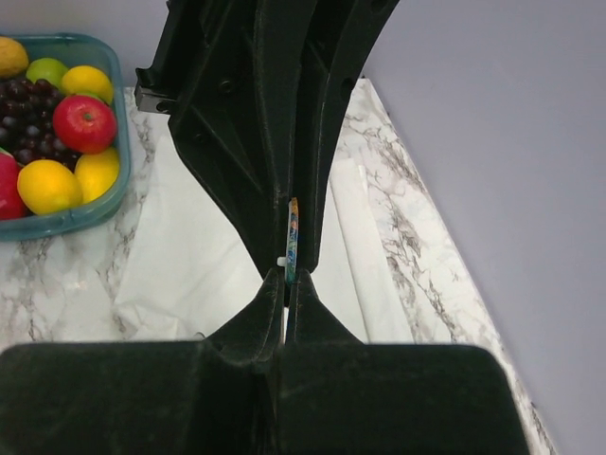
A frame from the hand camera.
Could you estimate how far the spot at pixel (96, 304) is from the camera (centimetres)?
48.8 centimetres
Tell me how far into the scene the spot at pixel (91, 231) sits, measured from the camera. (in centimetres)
53.5 centimetres
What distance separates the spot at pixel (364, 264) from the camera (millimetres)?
590 millimetres
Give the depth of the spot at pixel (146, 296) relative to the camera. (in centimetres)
50.3 centimetres
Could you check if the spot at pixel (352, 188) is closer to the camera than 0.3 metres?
no
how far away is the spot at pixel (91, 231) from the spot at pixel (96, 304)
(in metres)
0.112 metres
